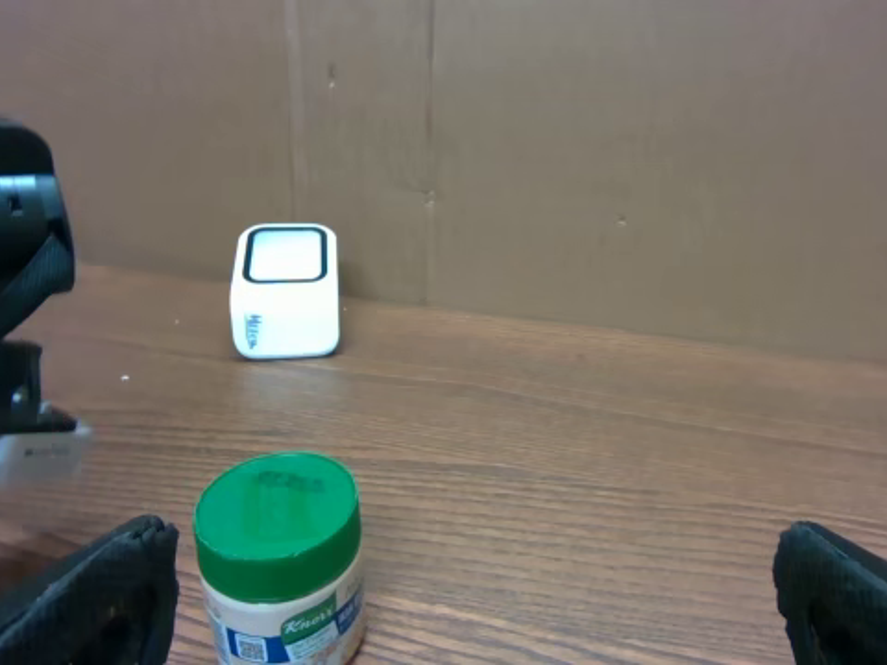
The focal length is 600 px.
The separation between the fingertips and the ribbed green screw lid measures 17.9 cm.
